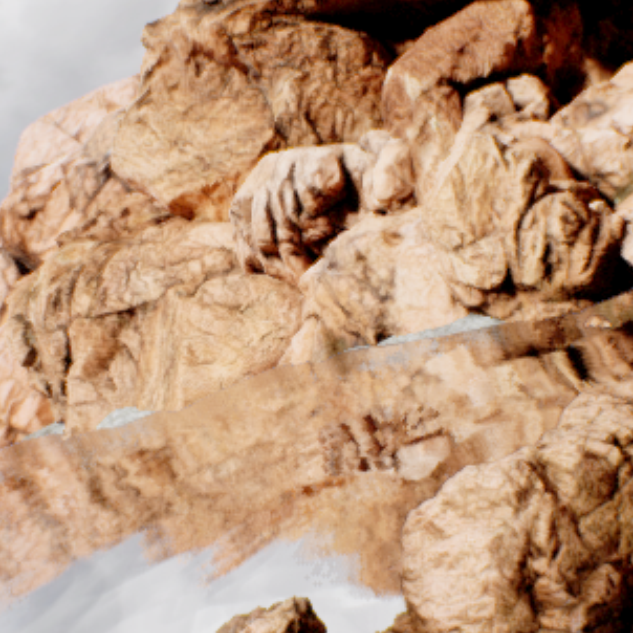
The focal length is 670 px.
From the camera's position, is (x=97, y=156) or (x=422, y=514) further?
(x=97, y=156)

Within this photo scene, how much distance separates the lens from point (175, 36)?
5319 centimetres

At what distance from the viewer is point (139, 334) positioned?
53.9m

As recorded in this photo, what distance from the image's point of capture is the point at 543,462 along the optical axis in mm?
10963

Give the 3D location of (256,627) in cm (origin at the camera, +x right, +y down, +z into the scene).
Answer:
(-116, 588, 1217)

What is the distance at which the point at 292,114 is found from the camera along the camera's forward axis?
167 ft

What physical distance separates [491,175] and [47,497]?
1054 inches

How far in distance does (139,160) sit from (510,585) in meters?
55.4

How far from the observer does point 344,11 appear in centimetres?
4743

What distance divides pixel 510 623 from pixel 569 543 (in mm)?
1511

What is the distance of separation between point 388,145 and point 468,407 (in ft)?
75.3

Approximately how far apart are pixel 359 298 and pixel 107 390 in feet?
79.5

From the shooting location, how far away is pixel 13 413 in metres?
63.7

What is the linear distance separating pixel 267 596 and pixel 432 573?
18.7ft

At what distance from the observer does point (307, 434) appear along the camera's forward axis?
26.5m

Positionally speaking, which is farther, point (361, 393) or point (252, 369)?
point (252, 369)

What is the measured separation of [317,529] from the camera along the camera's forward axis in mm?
17333

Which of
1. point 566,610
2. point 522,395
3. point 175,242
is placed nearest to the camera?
point 566,610

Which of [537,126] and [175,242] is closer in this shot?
[537,126]

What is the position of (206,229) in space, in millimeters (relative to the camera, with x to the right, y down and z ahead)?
(-9681, -7290, 57639)

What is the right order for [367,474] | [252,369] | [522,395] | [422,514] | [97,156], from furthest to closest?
1. [97,156]
2. [252,369]
3. [522,395]
4. [367,474]
5. [422,514]

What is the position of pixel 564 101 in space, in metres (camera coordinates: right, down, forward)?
(15.16, -13.14, 44.33)

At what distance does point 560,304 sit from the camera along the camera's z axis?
97.1 feet
